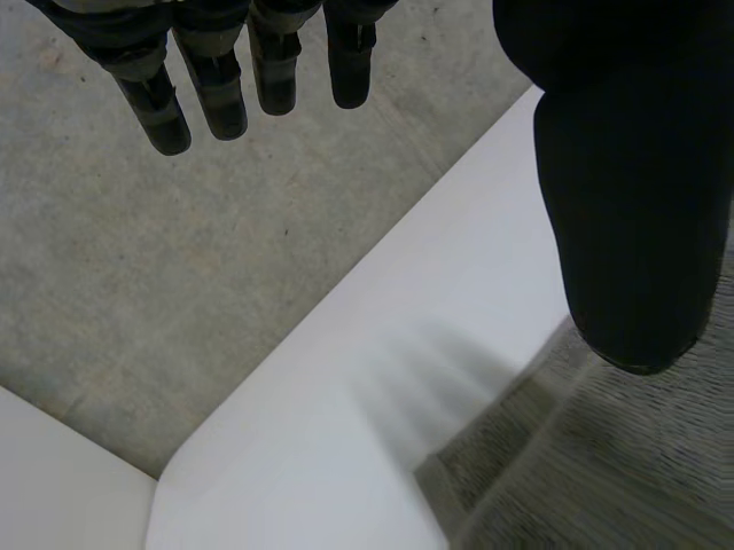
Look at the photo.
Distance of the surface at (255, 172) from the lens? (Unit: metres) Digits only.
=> 0.56
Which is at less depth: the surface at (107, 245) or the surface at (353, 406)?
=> surface at (353, 406)
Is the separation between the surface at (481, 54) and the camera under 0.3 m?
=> no
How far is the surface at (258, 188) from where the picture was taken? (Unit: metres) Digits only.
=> 0.56
